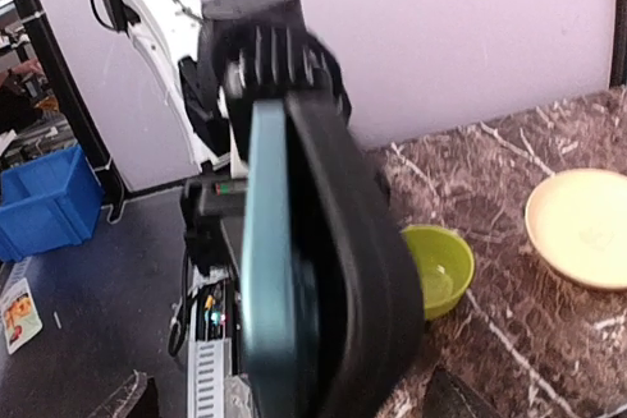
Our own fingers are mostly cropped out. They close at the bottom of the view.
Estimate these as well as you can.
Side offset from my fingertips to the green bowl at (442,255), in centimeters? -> right by 16.3 cm
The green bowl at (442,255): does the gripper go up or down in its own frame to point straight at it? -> down
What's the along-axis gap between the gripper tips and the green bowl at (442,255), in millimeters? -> about 316 mm
